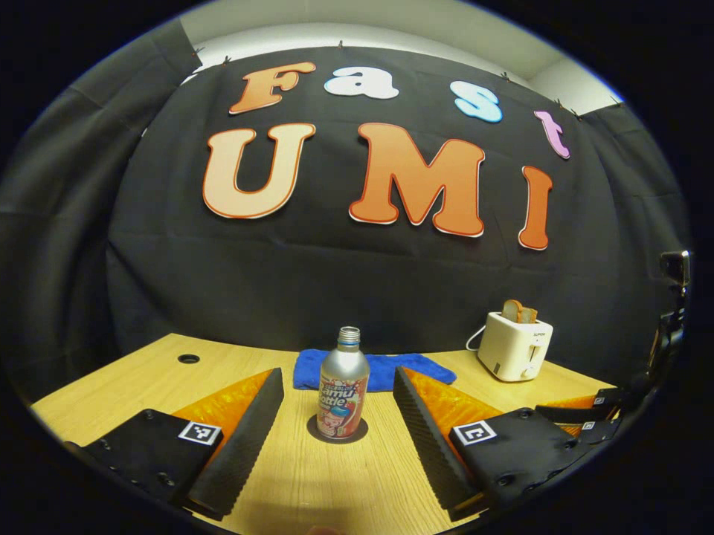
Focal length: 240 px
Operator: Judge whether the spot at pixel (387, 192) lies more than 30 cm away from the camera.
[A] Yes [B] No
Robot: [A]
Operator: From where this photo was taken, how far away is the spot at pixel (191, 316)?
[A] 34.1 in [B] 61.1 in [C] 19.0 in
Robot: [C]
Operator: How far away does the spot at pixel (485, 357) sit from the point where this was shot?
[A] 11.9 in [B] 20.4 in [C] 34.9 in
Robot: [B]
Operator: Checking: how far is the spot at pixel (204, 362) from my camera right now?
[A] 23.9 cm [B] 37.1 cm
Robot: [B]
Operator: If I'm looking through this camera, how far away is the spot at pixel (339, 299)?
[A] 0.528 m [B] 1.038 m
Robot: [A]
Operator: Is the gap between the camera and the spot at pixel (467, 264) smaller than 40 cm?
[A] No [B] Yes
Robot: [A]
